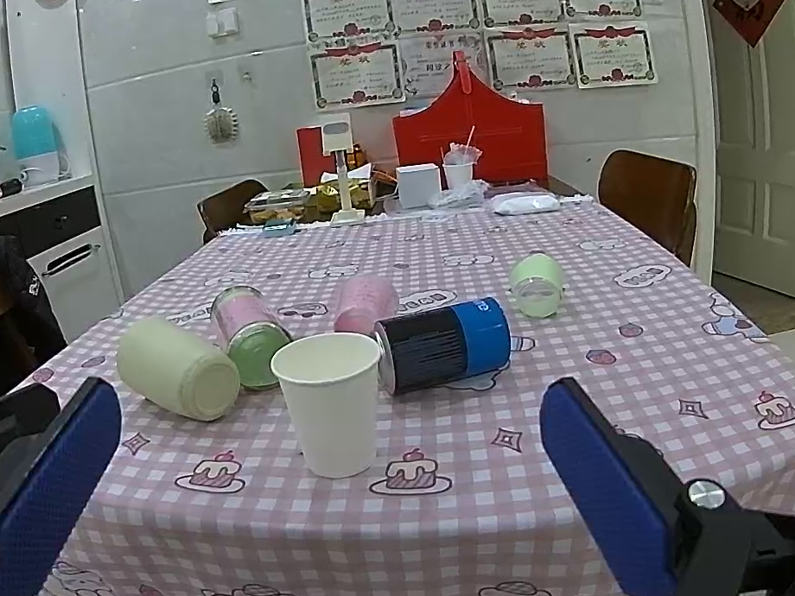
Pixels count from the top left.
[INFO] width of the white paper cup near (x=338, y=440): 5.9 centimetres
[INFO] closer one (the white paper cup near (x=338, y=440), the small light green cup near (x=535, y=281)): the white paper cup
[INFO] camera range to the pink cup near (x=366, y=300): 54.2 centimetres
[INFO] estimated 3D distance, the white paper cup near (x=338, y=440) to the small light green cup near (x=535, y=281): 31.1 centimetres
